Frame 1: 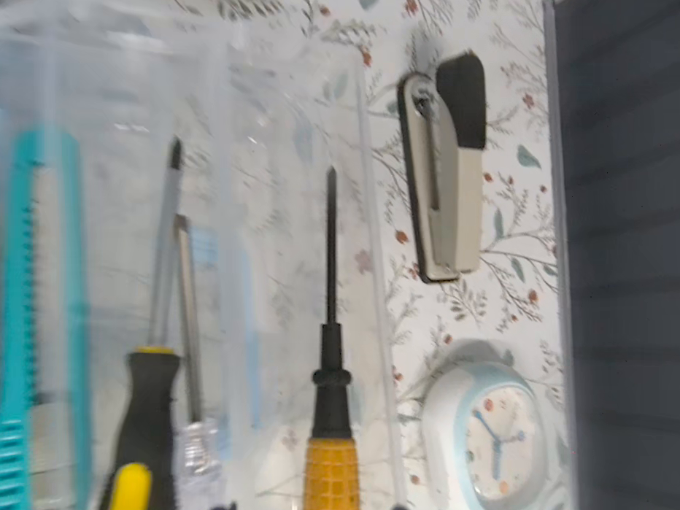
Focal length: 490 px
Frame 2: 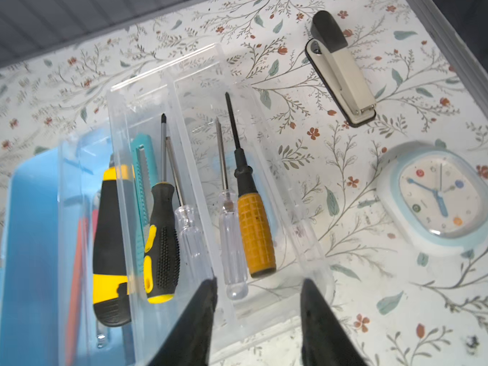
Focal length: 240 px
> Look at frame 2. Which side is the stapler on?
right
